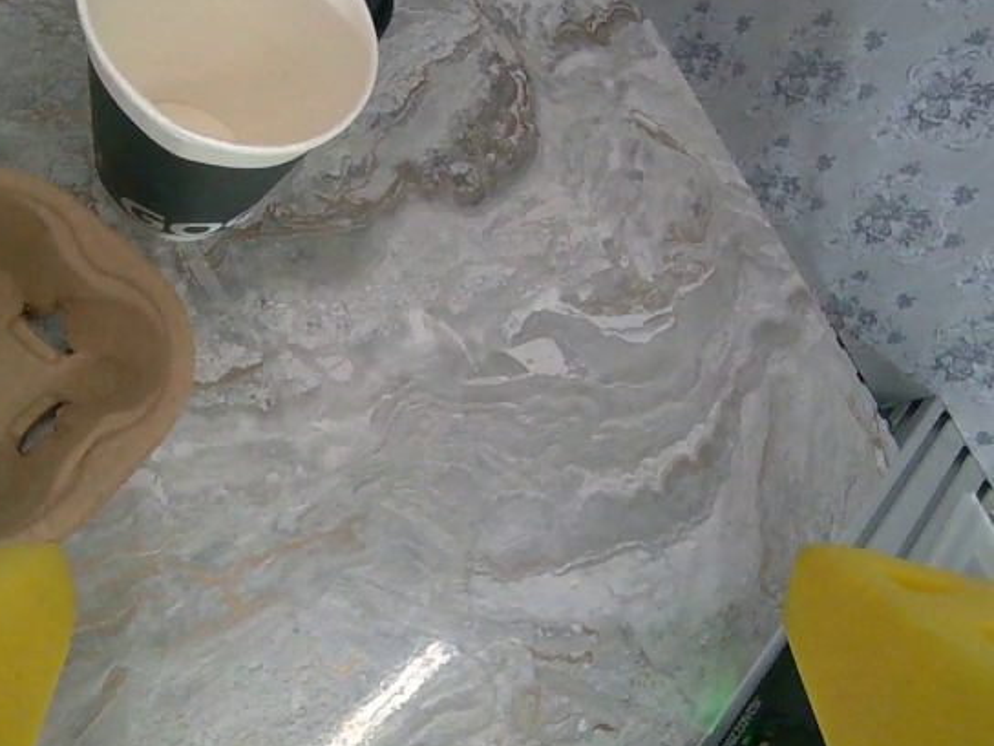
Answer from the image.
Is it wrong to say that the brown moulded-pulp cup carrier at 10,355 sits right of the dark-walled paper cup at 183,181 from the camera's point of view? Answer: Yes
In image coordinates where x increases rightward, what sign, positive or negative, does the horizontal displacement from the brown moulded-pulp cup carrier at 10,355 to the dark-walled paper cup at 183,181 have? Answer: Positive
